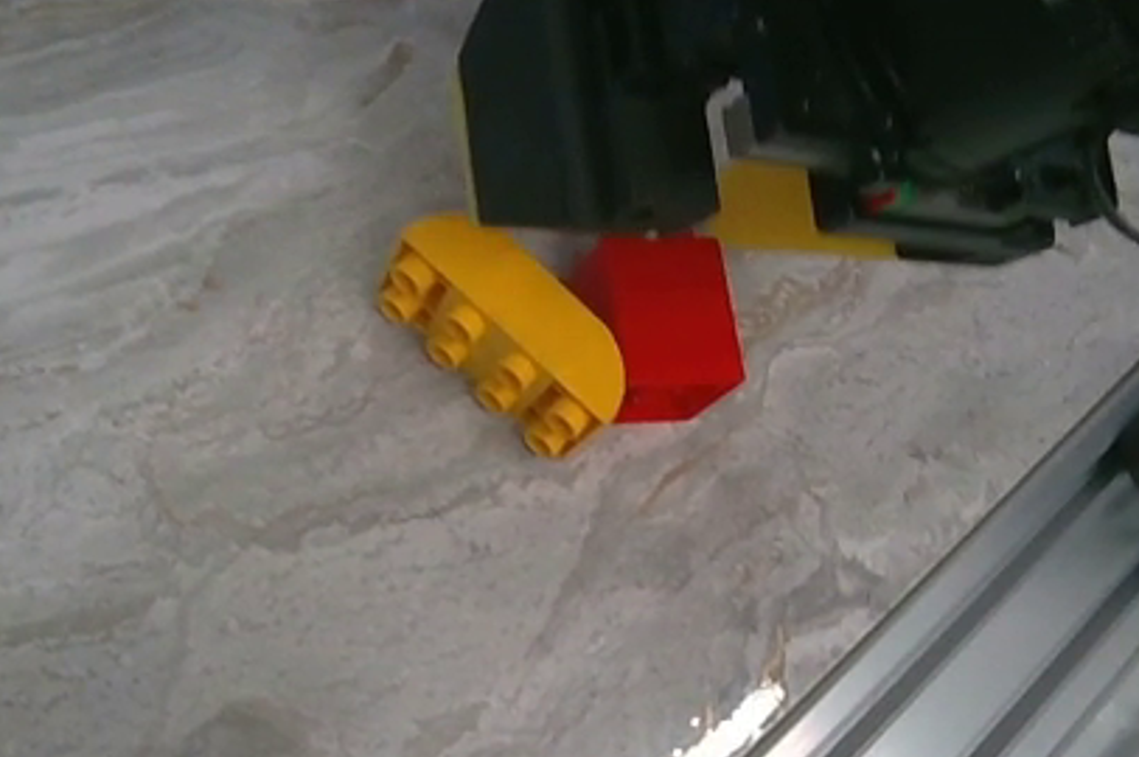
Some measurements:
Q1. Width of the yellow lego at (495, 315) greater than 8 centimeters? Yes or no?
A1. No.

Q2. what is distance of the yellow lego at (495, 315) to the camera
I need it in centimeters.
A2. Looks like 24.8 centimeters.

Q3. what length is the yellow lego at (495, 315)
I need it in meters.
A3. Somewhere around 0.062 meters.

